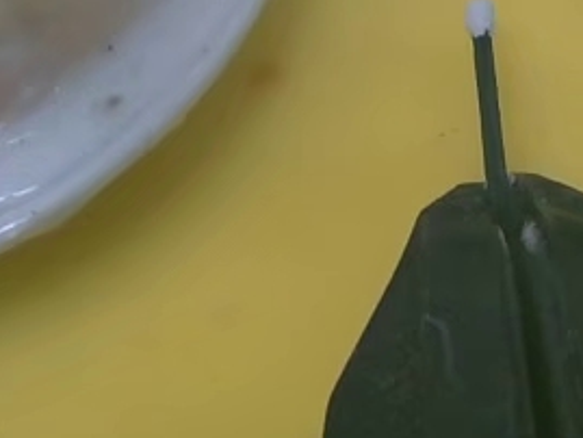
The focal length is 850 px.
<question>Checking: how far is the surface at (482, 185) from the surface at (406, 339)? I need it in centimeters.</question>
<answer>My estimate is 2.9 centimeters.</answer>
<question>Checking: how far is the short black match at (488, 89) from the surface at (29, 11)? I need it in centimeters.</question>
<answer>My estimate is 5.8 centimeters.</answer>
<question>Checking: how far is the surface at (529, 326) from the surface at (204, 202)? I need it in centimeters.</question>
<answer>My estimate is 5.8 centimeters.</answer>
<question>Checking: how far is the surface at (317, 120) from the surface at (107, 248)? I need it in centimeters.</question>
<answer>My estimate is 3.3 centimeters.</answer>
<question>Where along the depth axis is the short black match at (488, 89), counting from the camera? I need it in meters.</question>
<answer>Somewhere near 0.109 meters.</answer>
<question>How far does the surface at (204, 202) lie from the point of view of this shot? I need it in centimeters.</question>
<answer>11.8 centimeters or so.</answer>
